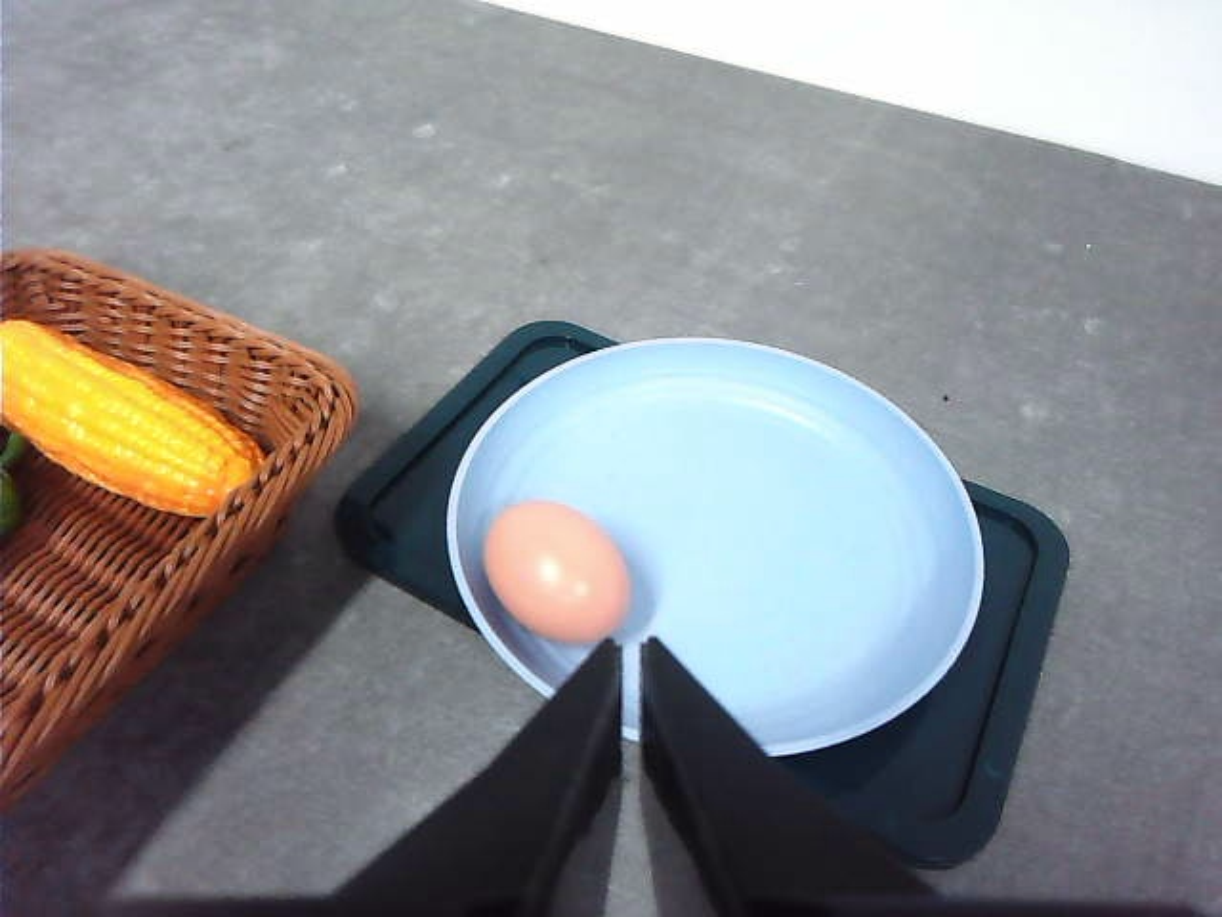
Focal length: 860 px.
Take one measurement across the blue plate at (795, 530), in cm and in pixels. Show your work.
True size ~ 19.5 cm
Opposite edges: (459, 468), (978, 605)
Size in pixels = sqrt((978 - 459)**2 + (605 - 468)**2) = 537 px
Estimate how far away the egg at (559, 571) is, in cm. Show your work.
True size ~ 4.9 cm
Opposite edges: (485, 571), (627, 571)
Size in pixels = 627 - 485 = 142 px
Distance = focal length * true size / size in pixels = 860 * 4.9 / 142 = 29.7 cm
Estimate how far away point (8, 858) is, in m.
0.264
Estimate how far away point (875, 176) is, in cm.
55.6
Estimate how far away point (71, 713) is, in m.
0.233
